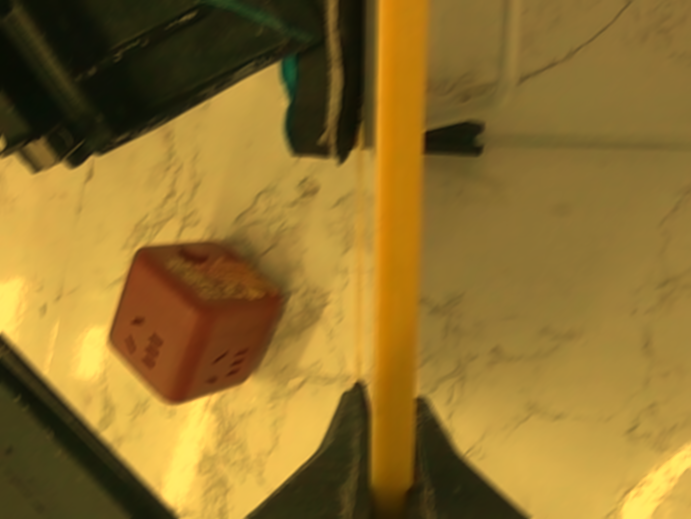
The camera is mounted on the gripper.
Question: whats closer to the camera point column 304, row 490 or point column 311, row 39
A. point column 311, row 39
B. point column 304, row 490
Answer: B. point column 304, row 490

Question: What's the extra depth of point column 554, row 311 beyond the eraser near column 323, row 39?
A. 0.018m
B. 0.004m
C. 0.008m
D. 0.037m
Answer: D. 0.037m

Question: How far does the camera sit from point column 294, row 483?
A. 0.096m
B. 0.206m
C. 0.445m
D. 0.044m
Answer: A. 0.096m

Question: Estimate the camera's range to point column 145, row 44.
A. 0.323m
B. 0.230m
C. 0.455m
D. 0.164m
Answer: B. 0.230m

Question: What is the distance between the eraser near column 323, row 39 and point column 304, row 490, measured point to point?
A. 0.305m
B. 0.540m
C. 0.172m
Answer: C. 0.172m

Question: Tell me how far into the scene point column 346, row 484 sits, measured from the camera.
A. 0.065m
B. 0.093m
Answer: B. 0.093m

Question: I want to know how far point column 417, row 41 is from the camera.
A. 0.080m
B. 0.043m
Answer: A. 0.080m

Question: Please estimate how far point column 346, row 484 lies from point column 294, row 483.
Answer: 0.008m.

